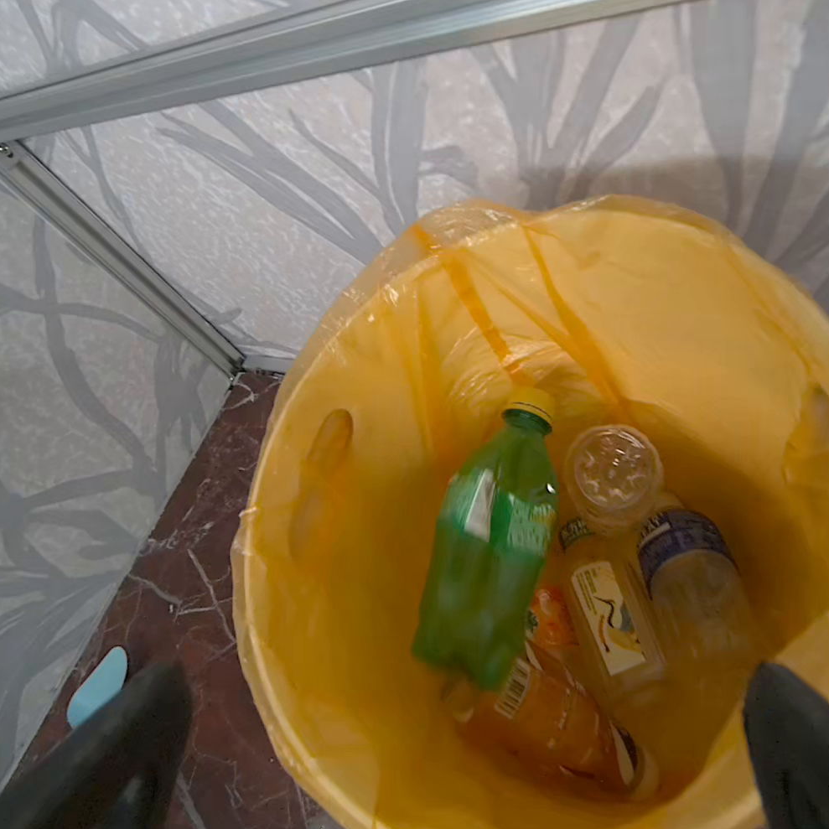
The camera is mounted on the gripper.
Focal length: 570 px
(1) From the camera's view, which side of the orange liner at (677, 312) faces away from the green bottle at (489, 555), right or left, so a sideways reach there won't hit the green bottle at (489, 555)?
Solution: right
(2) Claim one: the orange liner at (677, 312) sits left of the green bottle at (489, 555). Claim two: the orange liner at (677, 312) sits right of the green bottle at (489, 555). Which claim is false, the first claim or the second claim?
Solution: the first claim
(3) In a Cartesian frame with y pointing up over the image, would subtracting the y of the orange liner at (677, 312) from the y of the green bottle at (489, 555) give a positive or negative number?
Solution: negative
